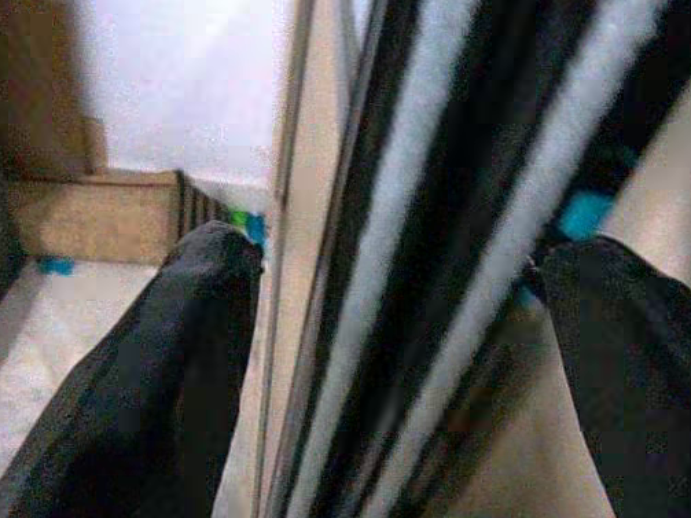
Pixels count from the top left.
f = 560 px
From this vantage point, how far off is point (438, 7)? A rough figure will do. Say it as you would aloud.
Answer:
eleven centimetres
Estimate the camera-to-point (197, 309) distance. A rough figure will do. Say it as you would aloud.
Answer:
seven centimetres
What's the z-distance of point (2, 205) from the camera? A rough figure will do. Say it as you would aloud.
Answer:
ninety-three centimetres
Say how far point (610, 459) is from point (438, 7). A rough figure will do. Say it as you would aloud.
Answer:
nine centimetres
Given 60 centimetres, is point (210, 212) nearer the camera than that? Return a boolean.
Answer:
false
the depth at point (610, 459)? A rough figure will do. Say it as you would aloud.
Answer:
eight centimetres
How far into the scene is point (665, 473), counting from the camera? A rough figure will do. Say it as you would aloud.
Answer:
seven centimetres
